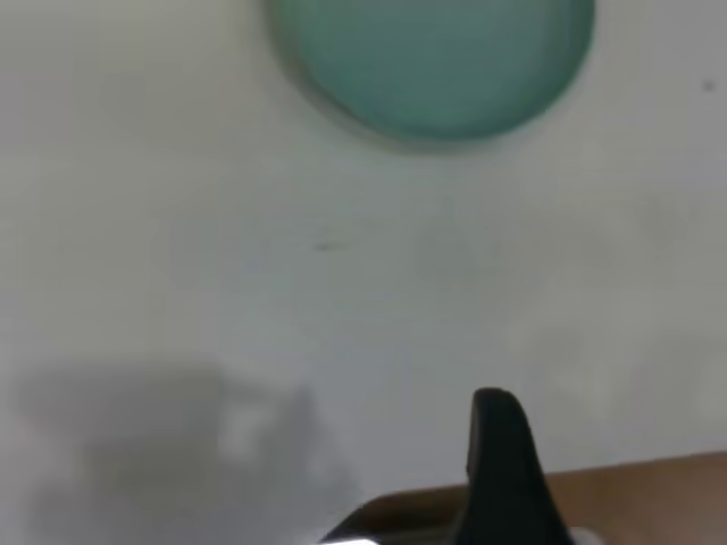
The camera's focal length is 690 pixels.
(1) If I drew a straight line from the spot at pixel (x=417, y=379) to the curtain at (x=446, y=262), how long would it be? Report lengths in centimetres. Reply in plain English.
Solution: I can't answer that: there isn't a curtain in the photo.
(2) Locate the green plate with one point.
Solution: (x=432, y=58)
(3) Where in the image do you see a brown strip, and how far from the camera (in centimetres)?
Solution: (x=636, y=489), 42.1 cm
